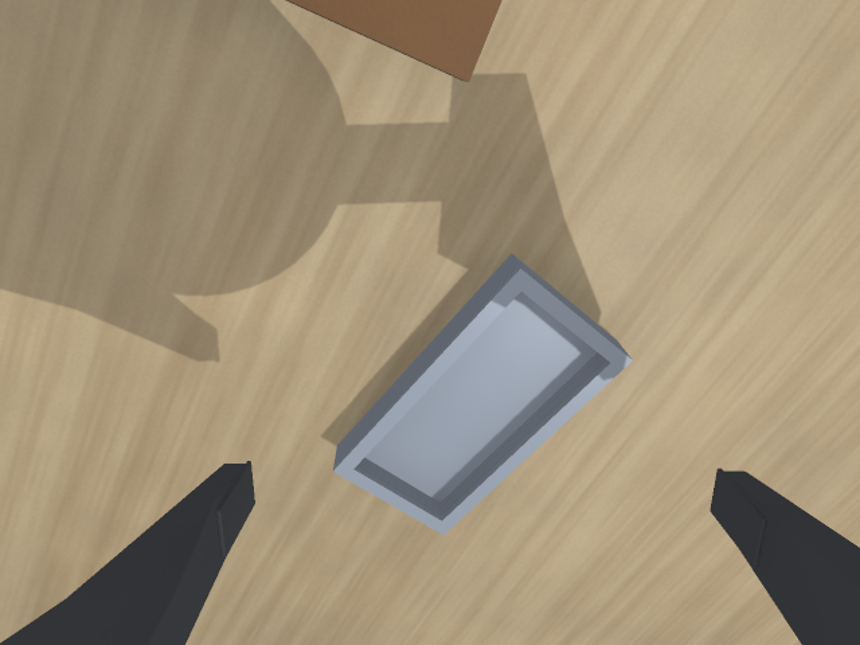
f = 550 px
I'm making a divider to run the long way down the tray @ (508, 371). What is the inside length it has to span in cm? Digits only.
7.2
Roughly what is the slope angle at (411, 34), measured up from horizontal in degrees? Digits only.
0
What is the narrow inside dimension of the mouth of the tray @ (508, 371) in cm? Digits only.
3.4
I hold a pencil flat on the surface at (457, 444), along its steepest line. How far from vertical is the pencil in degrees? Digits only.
90
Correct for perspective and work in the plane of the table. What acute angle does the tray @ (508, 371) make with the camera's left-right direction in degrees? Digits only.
50
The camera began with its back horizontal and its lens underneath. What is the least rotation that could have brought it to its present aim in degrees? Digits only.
25
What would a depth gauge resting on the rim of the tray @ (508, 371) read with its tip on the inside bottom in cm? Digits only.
0.8
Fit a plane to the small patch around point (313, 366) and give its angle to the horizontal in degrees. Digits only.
0
